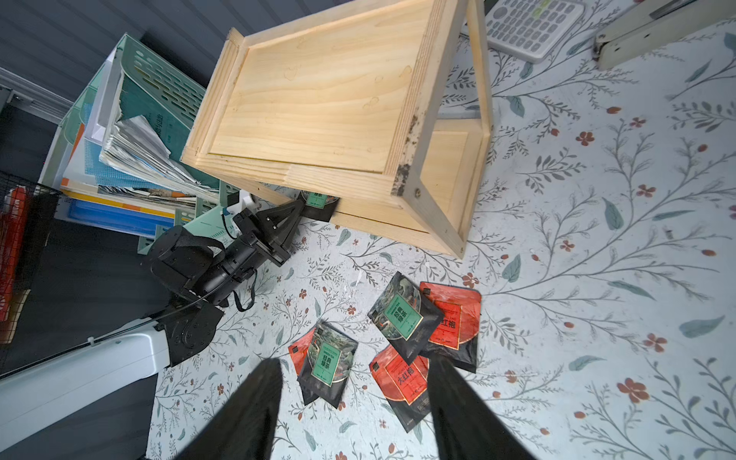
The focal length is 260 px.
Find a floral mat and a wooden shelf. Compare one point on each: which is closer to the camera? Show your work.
Floral mat: pixel (597, 239), depth: about 28.1 cm
Wooden shelf: pixel (318, 100), depth: about 24.2 cm
Depths: 24.2 < 28.1
Closer to the camera: wooden shelf
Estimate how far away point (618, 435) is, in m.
0.238
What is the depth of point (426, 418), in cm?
31.9
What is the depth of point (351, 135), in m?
0.209
